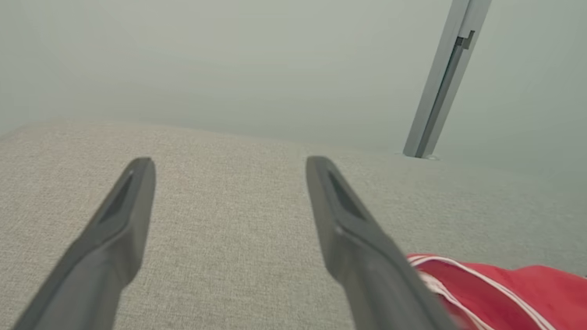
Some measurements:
viewer distance to the point at x=12, y=176 ... 34 centimeters
depth offset the point at x=550, y=235 relative to the point at x=568, y=303 ... 12 centimeters
viewer distance to the point at x=489, y=119 ... 84 centimeters
the point at x=93, y=157 range from camera ... 39 centimeters
Euclidean distance the point at x=93, y=157 to the point at x=489, y=119 ... 77 centimeters
the point at x=76, y=107 camera range ... 78 centimeters
